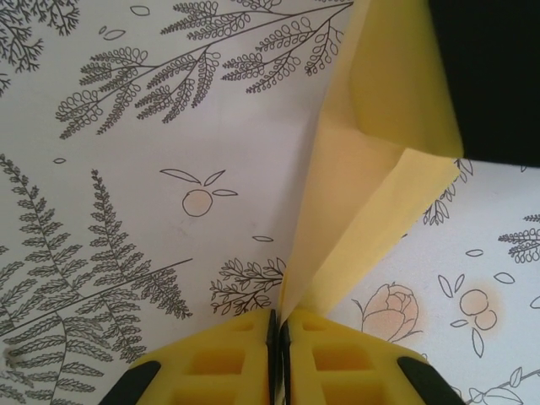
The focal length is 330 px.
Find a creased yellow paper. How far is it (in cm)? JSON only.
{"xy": [369, 186], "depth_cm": 9.2}
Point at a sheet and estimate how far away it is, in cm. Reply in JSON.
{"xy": [153, 179], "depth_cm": 9.4}
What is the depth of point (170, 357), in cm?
6.5
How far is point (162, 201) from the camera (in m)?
0.094
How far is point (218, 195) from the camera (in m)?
0.095
